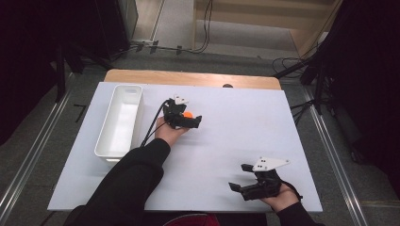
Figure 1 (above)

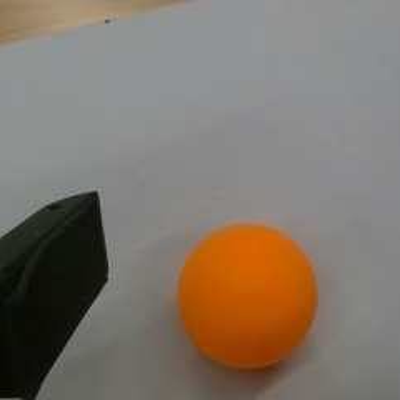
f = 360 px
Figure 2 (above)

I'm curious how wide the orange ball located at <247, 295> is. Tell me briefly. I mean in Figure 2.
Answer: Around 1.5 inches, I'd say.
